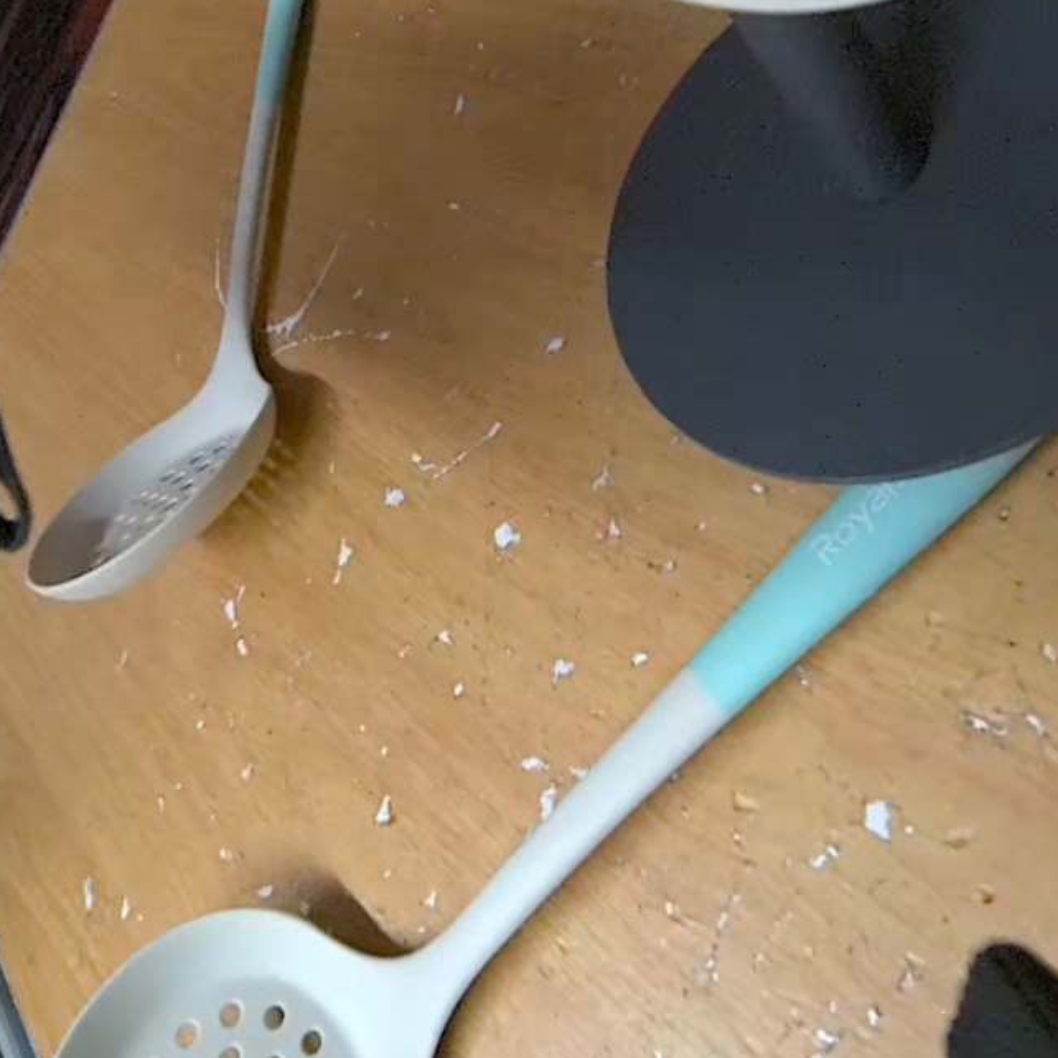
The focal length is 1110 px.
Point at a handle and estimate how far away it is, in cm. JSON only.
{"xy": [889, 521], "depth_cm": 22.4}
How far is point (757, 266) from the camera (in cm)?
27.4
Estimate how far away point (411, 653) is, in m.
0.321
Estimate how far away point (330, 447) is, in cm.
37.8
